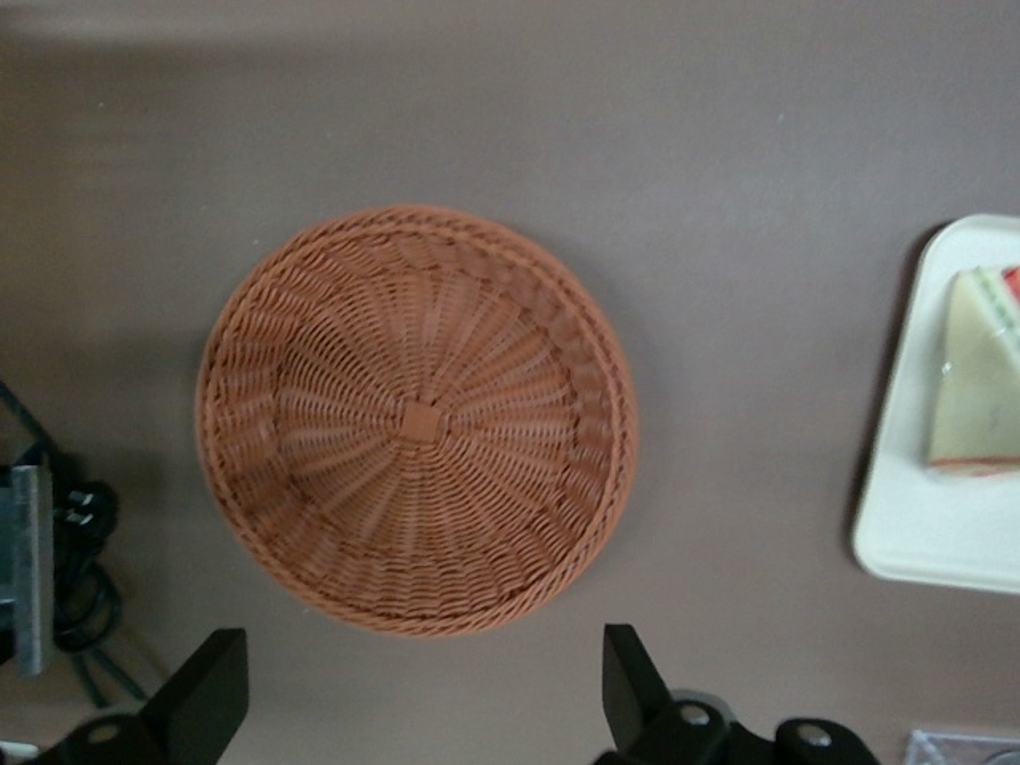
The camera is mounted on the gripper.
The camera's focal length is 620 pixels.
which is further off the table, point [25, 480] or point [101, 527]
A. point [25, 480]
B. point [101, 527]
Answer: A. point [25, 480]
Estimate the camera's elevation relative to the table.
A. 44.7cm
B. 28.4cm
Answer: A. 44.7cm
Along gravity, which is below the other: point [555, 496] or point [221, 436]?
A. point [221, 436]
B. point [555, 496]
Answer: B. point [555, 496]
